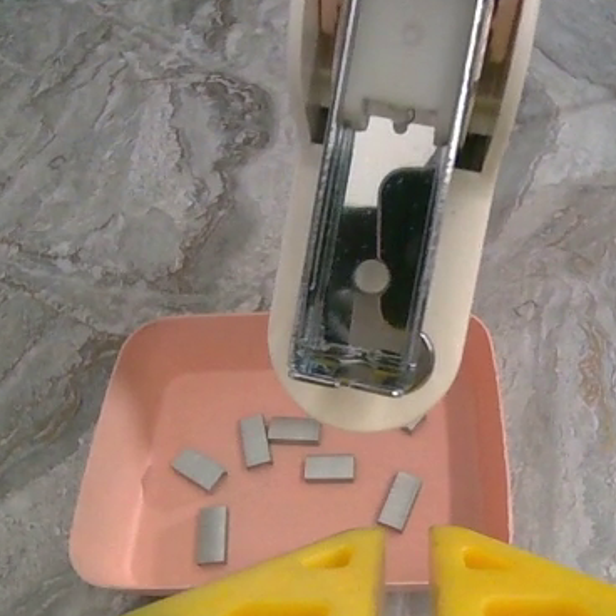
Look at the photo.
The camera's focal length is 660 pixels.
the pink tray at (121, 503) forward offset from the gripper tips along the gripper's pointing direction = 167 mm.
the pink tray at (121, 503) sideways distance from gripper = Left: 132 mm.
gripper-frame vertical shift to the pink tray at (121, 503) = Down: 138 mm.
